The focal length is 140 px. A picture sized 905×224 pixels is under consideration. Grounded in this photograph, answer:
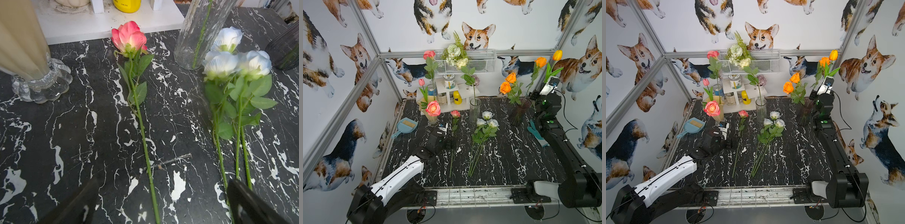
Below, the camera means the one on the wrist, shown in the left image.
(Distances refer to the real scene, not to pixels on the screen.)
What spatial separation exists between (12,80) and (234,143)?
0.425 metres

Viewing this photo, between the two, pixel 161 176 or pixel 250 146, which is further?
pixel 250 146

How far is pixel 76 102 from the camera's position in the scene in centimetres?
26.8

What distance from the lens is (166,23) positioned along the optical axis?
0.375 m

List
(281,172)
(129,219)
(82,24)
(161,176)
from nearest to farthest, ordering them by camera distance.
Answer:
1. (129,219)
2. (161,176)
3. (281,172)
4. (82,24)

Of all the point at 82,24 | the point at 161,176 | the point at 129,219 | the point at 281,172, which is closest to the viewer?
the point at 129,219

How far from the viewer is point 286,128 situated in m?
0.297

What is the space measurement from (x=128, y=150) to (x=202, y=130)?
14.9cm

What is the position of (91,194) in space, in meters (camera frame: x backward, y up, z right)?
(-0.091, -0.048, -0.035)

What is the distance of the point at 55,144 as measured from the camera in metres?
0.237

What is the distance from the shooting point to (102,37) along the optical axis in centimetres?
34.0

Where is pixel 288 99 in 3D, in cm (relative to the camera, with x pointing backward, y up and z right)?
(-33.5, 3.2, 37.6)

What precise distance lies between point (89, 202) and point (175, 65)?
31.1cm

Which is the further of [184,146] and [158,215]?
[184,146]

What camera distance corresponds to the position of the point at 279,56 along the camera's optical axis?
365 mm

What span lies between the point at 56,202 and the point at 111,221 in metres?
0.079

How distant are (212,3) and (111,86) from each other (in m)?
0.230

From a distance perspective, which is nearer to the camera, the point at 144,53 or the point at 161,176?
the point at 161,176

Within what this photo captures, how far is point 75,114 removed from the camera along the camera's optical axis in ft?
0.851

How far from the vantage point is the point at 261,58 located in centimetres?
27.6

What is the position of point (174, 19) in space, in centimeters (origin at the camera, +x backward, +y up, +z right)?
(-38.5, 25.0, 7.3)

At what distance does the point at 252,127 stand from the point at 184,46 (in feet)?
0.749

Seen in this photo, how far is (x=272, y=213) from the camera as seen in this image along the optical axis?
0.204 feet
